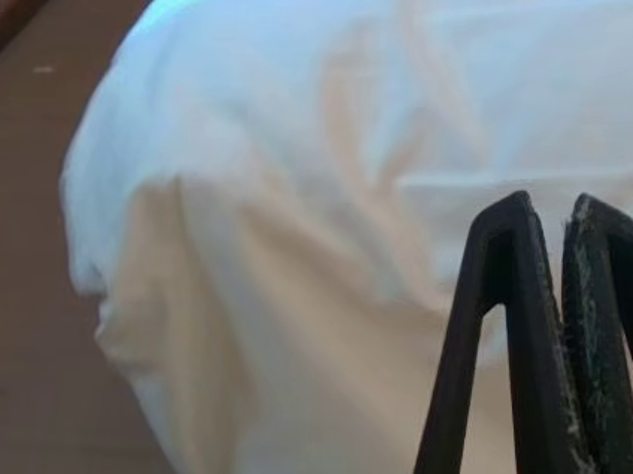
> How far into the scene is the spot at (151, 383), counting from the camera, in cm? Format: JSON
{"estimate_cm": 45.4}
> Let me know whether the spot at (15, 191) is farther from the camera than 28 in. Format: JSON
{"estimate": true}
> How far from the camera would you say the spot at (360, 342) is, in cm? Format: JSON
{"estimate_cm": 39.2}
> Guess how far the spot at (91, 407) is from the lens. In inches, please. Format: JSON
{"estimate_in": 40.7}
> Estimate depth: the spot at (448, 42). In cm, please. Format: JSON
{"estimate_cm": 38.7}
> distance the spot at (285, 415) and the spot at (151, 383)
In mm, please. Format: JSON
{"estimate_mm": 69}
